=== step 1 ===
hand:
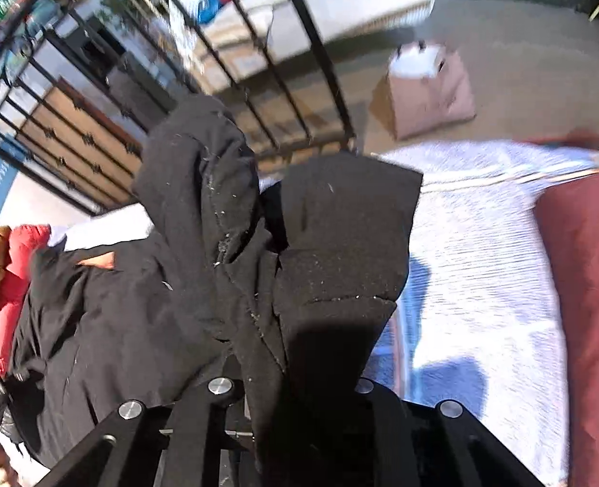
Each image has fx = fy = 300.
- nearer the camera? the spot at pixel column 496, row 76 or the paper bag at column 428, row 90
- the paper bag at column 428, row 90
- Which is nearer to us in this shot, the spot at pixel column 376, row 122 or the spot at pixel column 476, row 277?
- the spot at pixel column 476, row 277
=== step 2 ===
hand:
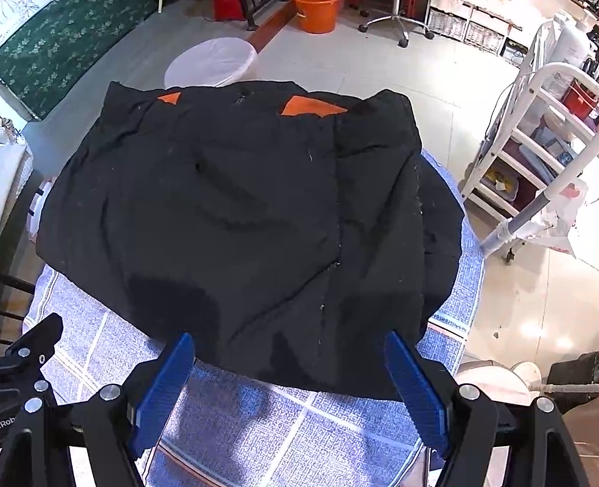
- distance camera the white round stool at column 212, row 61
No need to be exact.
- about 828 mm
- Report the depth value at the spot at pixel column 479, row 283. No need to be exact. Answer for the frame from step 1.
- about 234 mm
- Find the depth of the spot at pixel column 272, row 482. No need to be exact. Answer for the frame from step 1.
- about 63 mm
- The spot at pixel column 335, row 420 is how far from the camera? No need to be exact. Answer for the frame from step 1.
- about 72 mm
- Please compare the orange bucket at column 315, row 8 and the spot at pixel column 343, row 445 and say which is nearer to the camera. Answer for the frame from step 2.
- the spot at pixel column 343, row 445
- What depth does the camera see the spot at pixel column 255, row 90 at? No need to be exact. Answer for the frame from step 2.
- about 349 mm
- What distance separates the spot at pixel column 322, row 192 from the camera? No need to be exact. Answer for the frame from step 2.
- about 251 mm
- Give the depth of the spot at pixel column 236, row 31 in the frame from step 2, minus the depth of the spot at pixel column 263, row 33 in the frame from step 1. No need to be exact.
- 524 mm
